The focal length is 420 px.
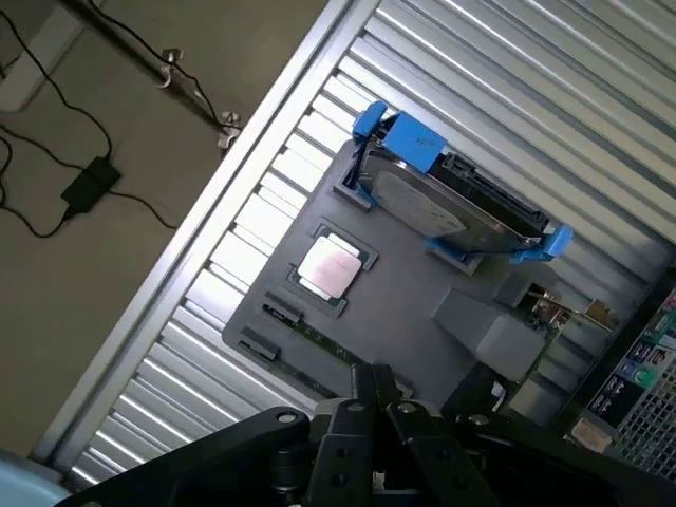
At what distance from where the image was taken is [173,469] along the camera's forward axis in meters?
0.081

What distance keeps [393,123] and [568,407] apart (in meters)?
0.294

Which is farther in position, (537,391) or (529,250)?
(537,391)

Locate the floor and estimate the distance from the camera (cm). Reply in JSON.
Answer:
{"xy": [106, 264], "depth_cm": 123.4}

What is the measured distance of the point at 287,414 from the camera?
4.17 inches

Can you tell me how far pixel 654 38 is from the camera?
1.147ft

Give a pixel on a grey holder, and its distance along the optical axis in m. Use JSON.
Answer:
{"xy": [411, 286], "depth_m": 0.353}

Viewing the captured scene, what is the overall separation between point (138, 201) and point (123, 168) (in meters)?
0.108

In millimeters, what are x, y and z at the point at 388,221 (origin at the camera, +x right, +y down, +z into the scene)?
(43, -31, 351)

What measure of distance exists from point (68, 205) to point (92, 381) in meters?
1.079

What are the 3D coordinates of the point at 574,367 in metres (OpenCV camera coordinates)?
(0.210, 0.096, 0.366)

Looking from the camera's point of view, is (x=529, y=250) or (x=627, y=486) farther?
(x=529, y=250)

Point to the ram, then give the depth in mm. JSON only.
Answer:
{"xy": [303, 334], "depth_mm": 338}

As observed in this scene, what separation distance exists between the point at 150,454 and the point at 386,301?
25.3 cm

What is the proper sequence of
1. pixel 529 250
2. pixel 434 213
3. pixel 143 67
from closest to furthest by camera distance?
pixel 529 250, pixel 434 213, pixel 143 67

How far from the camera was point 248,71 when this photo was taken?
1.196 metres

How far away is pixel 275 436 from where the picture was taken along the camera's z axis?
0.096 metres

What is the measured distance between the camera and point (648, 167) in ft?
1.171

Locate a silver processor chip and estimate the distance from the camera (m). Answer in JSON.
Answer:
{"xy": [332, 266], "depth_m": 0.340}

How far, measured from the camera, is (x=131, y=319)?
0.365m

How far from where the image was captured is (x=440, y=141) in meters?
0.197
